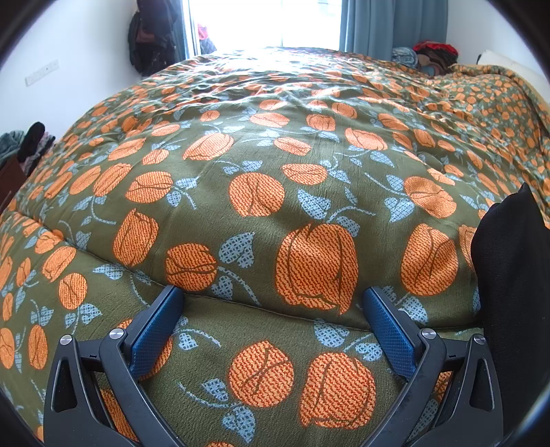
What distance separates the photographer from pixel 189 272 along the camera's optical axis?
100 mm

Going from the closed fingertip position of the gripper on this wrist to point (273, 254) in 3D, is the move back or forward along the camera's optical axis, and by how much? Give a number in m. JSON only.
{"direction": "back", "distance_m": 0.027}

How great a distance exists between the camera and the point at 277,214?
119 mm

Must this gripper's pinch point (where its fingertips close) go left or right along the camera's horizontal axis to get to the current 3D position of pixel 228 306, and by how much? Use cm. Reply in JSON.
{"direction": "left", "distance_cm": 2.0}

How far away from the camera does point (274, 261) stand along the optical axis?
0.101 m

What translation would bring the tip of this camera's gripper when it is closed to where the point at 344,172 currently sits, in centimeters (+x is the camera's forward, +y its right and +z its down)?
(1.7, 5.3, -7.5)

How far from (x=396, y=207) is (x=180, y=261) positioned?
13.6cm

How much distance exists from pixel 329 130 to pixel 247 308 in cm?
18.8

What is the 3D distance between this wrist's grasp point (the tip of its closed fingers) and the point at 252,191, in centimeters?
5.9

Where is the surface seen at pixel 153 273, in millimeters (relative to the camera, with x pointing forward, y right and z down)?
(99, -64, 25)

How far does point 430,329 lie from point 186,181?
0.548 ft

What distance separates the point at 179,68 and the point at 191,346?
979mm

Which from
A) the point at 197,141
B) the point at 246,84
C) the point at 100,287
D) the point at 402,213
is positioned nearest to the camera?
the point at 100,287

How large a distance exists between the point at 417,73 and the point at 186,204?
5.153 ft

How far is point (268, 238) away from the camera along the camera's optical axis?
0.109 metres

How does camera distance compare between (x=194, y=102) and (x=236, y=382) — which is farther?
(x=194, y=102)

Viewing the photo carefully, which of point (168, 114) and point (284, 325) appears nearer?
point (284, 325)

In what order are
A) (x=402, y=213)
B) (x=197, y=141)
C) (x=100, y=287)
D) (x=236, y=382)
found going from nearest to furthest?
(x=236, y=382) < (x=100, y=287) < (x=402, y=213) < (x=197, y=141)

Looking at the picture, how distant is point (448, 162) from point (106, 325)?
35.8 centimetres

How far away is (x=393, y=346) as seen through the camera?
0.219 ft

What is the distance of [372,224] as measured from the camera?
0.373 ft

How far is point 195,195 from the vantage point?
0.426 feet

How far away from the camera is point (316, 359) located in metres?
0.073

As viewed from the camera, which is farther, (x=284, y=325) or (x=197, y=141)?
(x=197, y=141)

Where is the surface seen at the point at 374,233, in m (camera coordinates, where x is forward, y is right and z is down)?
(0.110, 0.058, 0.003)

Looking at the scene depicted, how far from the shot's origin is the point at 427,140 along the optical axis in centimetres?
21.0

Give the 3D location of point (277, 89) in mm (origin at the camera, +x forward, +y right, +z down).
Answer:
(281, 7, -215)
